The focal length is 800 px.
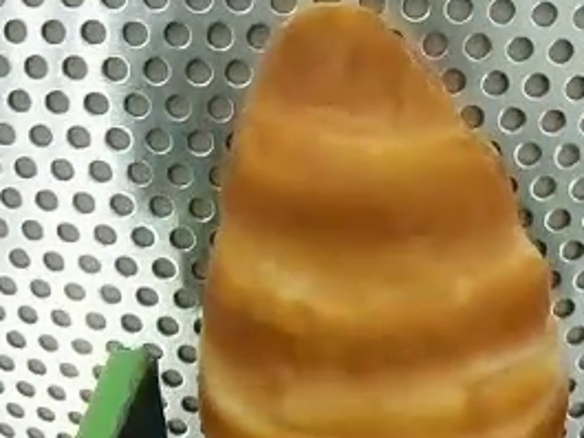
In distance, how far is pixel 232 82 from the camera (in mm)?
149

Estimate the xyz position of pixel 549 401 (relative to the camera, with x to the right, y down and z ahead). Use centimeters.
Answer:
(4.4, 3.2, 13.1)

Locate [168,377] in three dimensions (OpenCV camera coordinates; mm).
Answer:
(-28, 36, 178)

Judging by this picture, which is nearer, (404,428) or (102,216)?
(404,428)

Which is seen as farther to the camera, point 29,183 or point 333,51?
point 29,183

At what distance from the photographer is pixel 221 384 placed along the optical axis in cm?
13.3

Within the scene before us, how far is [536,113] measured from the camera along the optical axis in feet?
0.481

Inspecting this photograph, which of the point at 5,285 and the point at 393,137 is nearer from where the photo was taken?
the point at 393,137

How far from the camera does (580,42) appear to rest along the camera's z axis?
0.461ft

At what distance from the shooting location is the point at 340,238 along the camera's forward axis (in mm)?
120

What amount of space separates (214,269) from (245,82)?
3.8 centimetres

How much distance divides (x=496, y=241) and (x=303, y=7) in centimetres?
5.5

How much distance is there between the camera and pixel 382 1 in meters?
0.141

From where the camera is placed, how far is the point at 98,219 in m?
0.162

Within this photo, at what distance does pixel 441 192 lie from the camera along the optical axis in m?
0.121

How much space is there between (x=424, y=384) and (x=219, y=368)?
0.035 m

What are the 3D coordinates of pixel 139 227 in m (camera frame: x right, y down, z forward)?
(-0.031, 0.002, 0.162)

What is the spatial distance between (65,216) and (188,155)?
0.031m

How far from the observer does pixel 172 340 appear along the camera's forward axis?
17.2 centimetres

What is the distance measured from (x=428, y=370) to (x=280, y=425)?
0.026 metres
